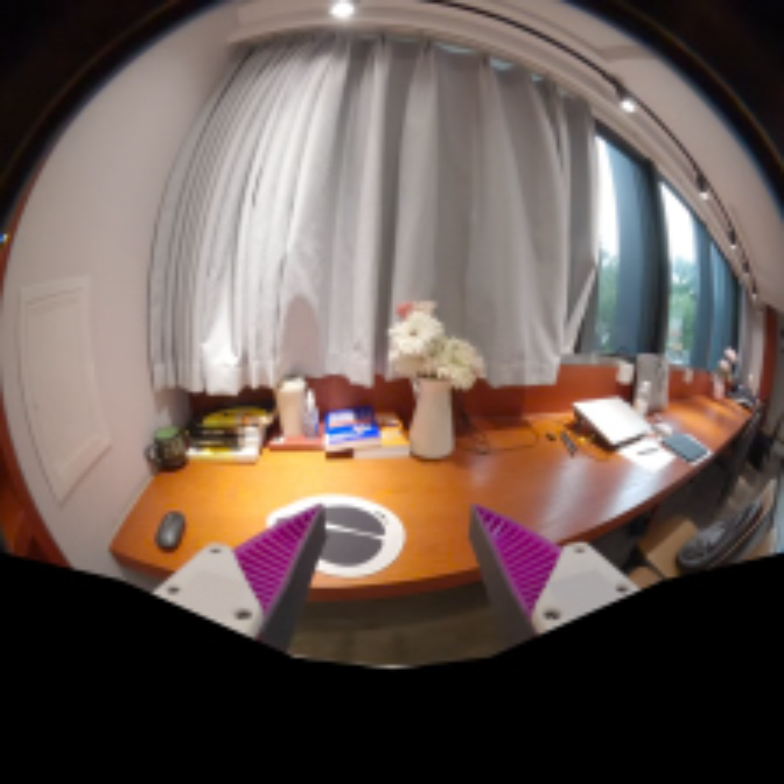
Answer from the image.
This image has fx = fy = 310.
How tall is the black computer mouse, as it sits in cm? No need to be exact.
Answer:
It's 3 cm tall.
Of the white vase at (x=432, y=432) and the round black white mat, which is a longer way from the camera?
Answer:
It would be the white vase.
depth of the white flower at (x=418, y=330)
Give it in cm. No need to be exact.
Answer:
It's about 68 cm away.
